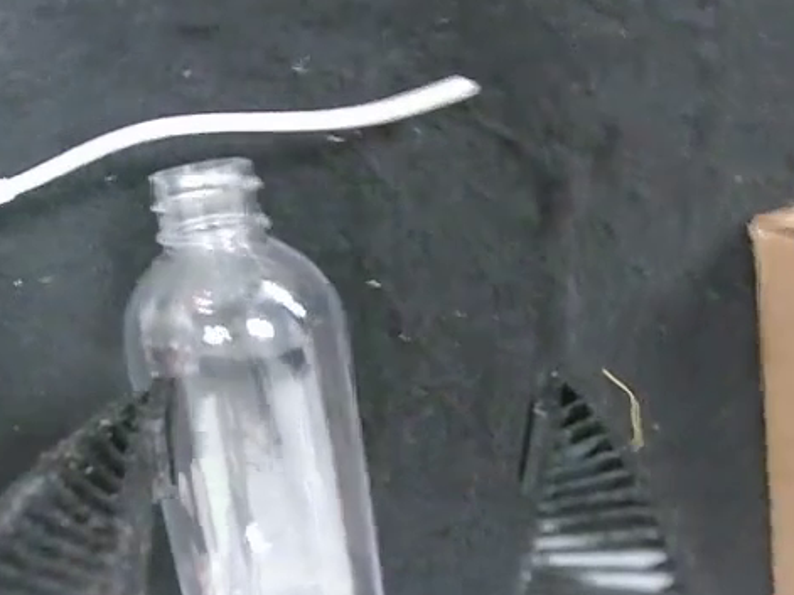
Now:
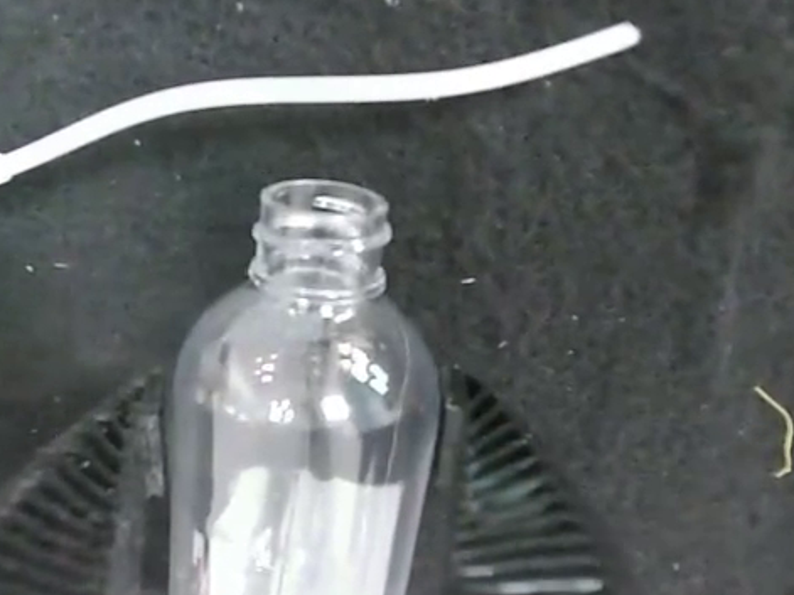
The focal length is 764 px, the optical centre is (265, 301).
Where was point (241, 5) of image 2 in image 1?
[188, 72]
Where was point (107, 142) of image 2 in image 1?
[86, 173]
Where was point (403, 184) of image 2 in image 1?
[319, 207]
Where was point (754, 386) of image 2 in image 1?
[602, 370]
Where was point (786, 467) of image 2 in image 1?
[637, 439]
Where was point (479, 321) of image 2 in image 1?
[384, 317]
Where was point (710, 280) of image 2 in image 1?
[556, 282]
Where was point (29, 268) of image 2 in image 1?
[16, 282]
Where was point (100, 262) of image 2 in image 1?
[76, 275]
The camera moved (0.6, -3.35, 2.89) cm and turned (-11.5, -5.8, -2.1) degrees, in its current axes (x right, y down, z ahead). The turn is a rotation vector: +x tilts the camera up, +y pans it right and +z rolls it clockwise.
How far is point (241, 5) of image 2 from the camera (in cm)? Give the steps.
In image 1: (188, 72)
Lens distortion: small
Corrected for the turn = (188, 72) rotated by (11.5, 5.8, 2.1) degrees = (275, -108)
Shift in y = -108 − 5 = -113 px
Pixels from centre = -108 − 301 = -409 px
Depth = (focal length × move down − pixels from centre × move ahead) / shift = (764 × (-3.35) − (-409) × 2.89) / (-113) = (-2559.4 − (-1182.01)) / (-113) = -1377.39 / (-113) = 12.2 cm
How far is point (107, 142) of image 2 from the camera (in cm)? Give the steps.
In image 1: (86, 173)
Lens distortion: small
Corrected for the turn = (86, 173) rotated by (11.5, 5.8, 2.1) degrees = (166, 6)
Shift in y = 6 − 142 = -136 px
Pixels from centre = 6 − 301 = -295 px
Depth = (focal length × move down − pixels from centre × move ahead) / shift = (764 × (-3.35) − (-295) × 2.89) / (-136) = (-2559.4 − (-852.55)) / (-136) = -1706.85 / (-136) = 12.6 cm
